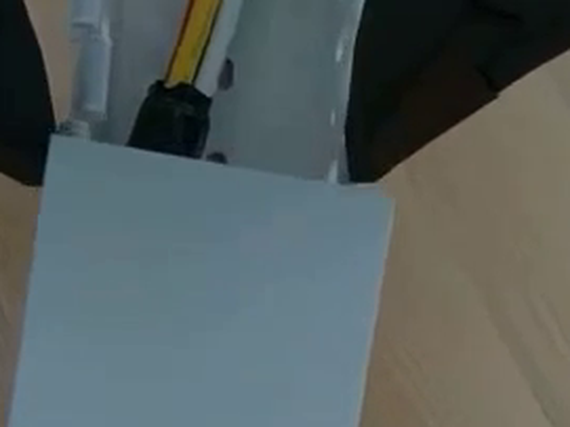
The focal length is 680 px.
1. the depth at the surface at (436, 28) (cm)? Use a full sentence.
The distance from the camera to the surface at (436, 28) is 6.6 cm.
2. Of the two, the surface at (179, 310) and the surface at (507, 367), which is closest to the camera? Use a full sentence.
Measured from the camera, the closer of the surface at (179, 310) and the surface at (507, 367) is the surface at (179, 310).
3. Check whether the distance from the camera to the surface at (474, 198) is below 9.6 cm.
no
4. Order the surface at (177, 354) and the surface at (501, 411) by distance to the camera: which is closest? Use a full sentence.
Depth-wise, of the surface at (177, 354) and the surface at (501, 411), the nearer is the surface at (177, 354).
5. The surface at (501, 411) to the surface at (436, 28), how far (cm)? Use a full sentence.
The direct distance between the surface at (501, 411) and the surface at (436, 28) works out to 11.8 cm.
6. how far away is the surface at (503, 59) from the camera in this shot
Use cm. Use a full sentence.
From where the picture was taken, the surface at (503, 59) is about 6.8 cm away.
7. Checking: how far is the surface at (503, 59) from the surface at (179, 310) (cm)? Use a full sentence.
Taking depth into account, the surface at (503, 59) and the surface at (179, 310) are 5.1 cm apart.
